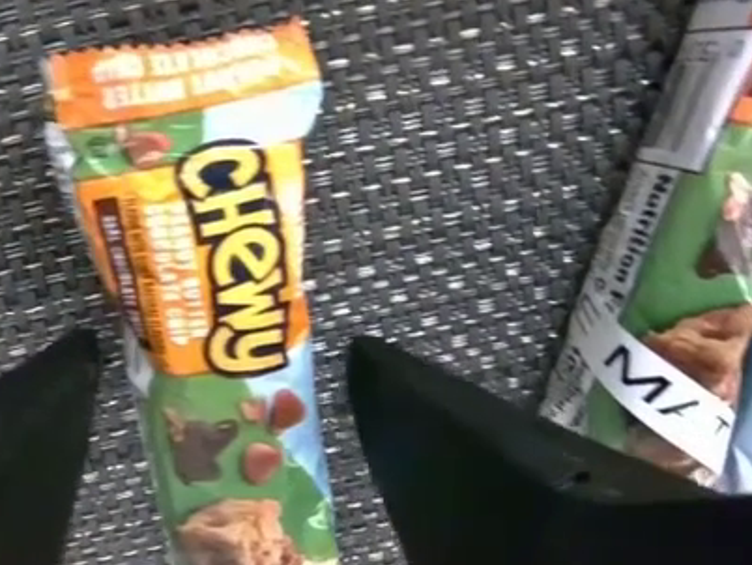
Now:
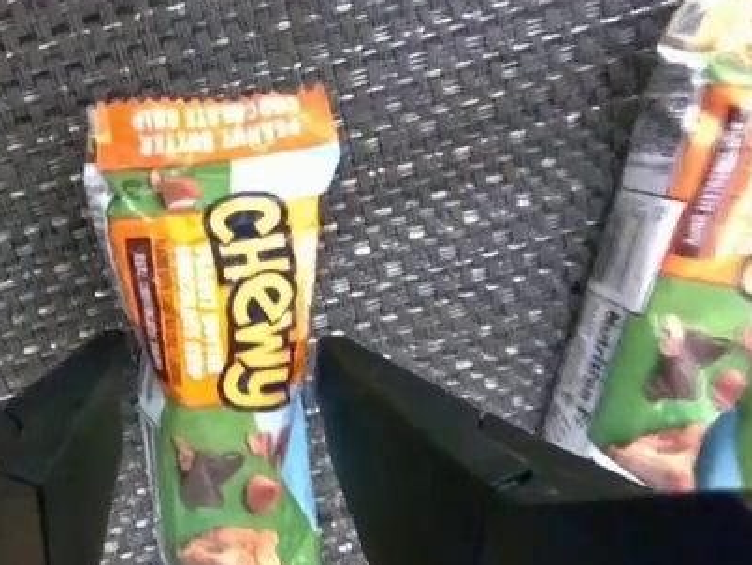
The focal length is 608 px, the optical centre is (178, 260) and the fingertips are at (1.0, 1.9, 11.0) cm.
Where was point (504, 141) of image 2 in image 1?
out of view
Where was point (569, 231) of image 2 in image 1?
[619, 90]
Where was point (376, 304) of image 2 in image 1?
[388, 161]
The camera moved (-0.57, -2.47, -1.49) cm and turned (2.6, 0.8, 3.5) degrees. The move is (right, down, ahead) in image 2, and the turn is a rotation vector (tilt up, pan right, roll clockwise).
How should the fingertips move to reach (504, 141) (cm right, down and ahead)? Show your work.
In image 1: out of view, so can't triangulate
Depth ≈ 11.9 cm
Right of the camera = (x - centre x) · depth / focal length = (504 - 178) · 11.9 / 608 = 6.4 cm
Down from the camera = (y - centre y) · depth / focal length = (141 - 260) · 11.9 / 608 = -2.3 cm
From the fingertips = (right, down, depth) - fingertips = (6.4, -2.3, 11.9) - (1.0, 1.9, 11.0) = (5.4, -4.2, 0.9) cm
If I closed now, would that point be between the fingertips? no
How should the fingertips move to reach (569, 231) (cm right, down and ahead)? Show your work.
In image 1: (619, 90)
Lens distortion: small
With the camera's turn undone = (619, 90) rotated by (-2.6, -0.8, -3.5) degrees = (591, 95)
Parallax in y = 95 - 231 = -136 px
Pixels from centre = 95 - 260 = -165 px
Depth = (focal length · move down - pixels from centre · move ahead) / parallax = (608 · (-2.47) - (-165) · (-1.49)) / (-136) = (-1501.76 - 245.85) / (-136) = -1747.61 / (-136) = 12.9 cm
Right of the camera = (x - centre x) · depth / focal length = (569 - 178) · 12.9 / 608 = 8.3 cm
Down from the camera = (y - centre y) · depth / focal length = (231 - 260) · 12.9 / 608 = -0.6 cm
From the fingertips = (right, down, depth) - fingertips = (8.3, -0.6, 12.9) - (1.0, 1.9, 11.0) = (7.3, -2.5, 1.9) cm
If I closed now, would that point be between the fingertips? no
